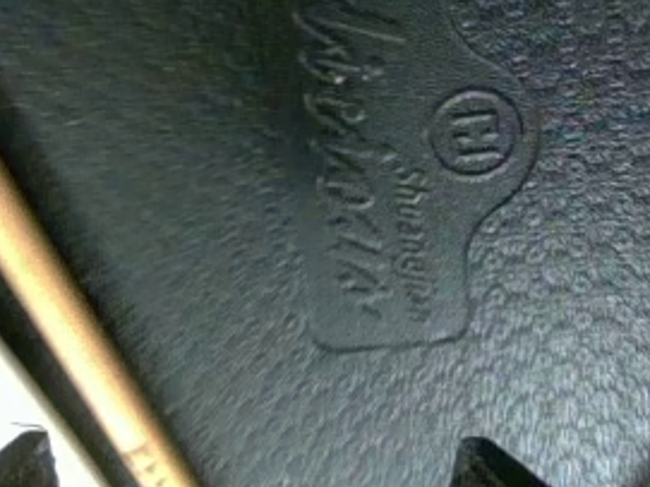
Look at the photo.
the point at (351, 164) depth (from camera) ... 12 cm
camera range to the point at (401, 49) ... 12 cm
spatial distance the point at (401, 49) to the point at (207, 68) ... 3 cm
viewer distance to the point at (648, 142) ... 12 cm
range offset the point at (104, 483) behind the point at (480, 3) ... 3 cm
the point at (550, 291) depth (from camera) ... 13 cm
the point at (207, 68) z-depth ... 12 cm
